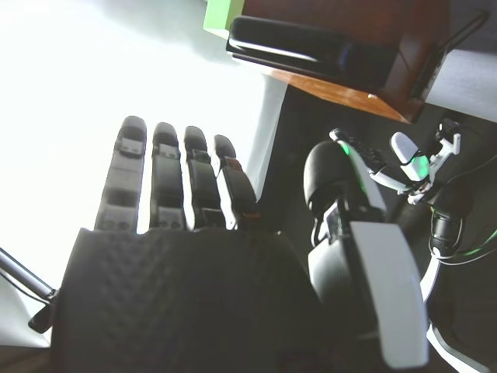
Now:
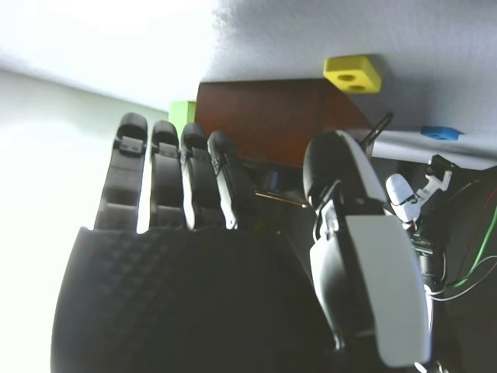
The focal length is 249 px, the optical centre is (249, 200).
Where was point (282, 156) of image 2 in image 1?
[354, 28]
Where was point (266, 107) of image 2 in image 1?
out of view
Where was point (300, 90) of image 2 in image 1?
out of view
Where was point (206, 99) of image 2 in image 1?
out of view
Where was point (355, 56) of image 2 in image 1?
out of view
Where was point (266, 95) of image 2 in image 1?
out of view
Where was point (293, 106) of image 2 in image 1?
out of view
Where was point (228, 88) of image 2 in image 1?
out of view
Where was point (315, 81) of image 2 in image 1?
out of view
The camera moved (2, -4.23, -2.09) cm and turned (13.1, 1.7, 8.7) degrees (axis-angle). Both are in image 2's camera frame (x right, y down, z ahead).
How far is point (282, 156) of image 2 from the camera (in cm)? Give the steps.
Match in image 1: (354, 28)
Lens distortion: too large to triangulate
Depth ≈ 18.3 cm
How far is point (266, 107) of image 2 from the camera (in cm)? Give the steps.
Match in image 1: out of view, so can't triangulate
Depth ≈ 19.2 cm
